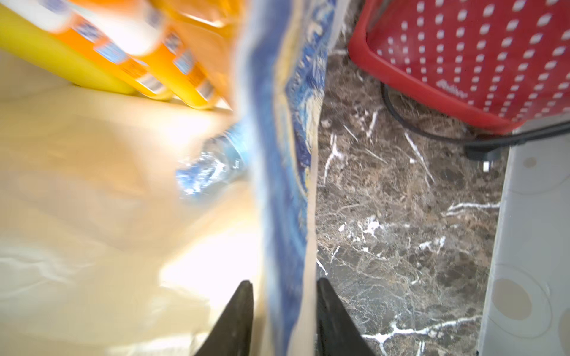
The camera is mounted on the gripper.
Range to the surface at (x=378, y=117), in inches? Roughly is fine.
The camera is 12 inches from the surface at (x=378, y=117).

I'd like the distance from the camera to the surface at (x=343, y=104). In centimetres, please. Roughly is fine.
Approximately 30 centimetres.

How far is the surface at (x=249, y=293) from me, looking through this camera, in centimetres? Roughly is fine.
About 9 centimetres.

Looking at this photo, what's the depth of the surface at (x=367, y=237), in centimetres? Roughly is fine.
It's about 30 centimetres away.

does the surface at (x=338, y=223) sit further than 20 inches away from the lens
No.

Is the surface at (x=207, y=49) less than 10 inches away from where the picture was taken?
Yes.

